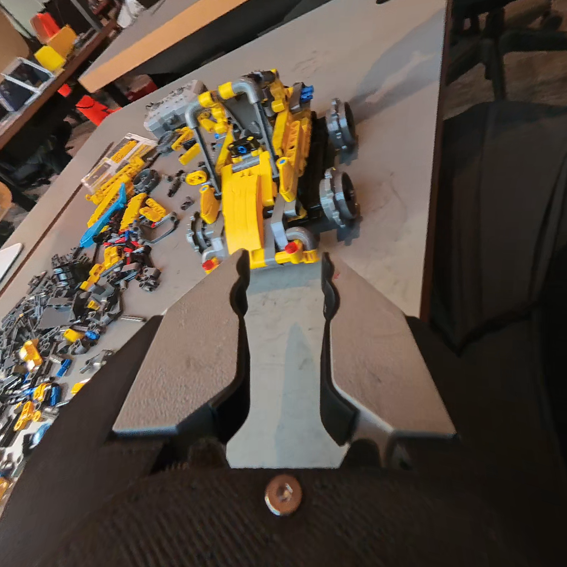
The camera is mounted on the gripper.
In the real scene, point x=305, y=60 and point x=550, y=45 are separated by 105 centimetres, point to point.
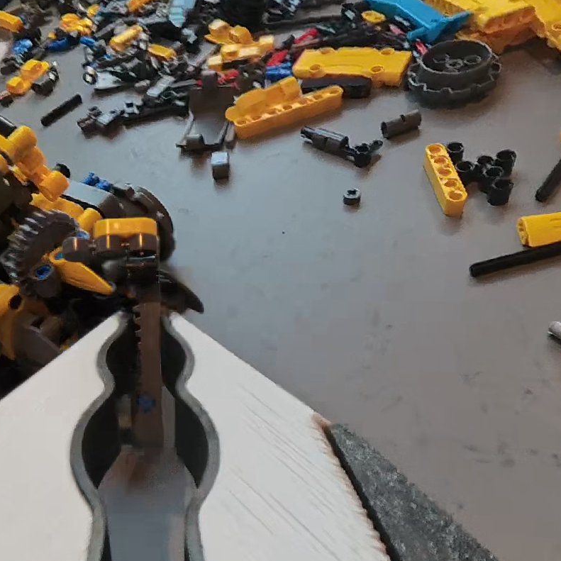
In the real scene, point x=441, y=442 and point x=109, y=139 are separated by 25 centimetres, point to point.
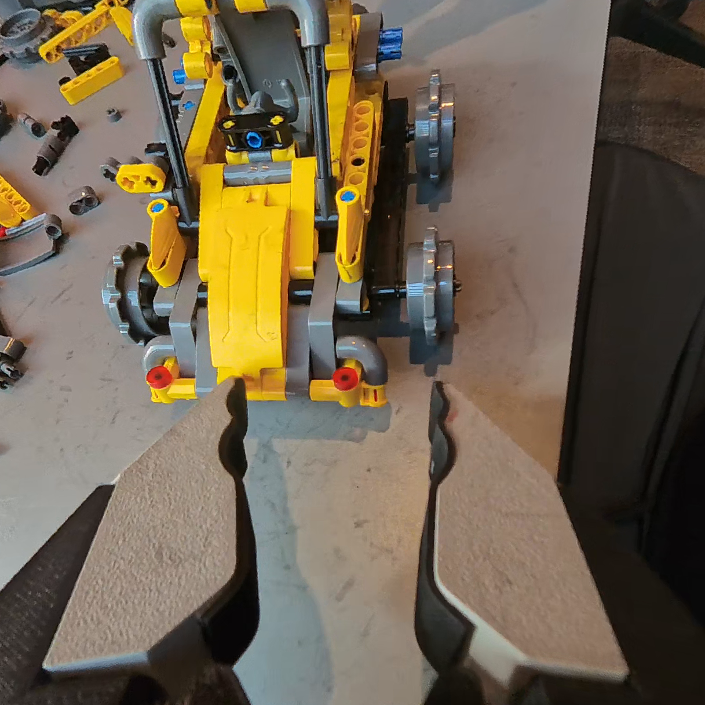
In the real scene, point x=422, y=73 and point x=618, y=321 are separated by 17 centimetres, point to point.
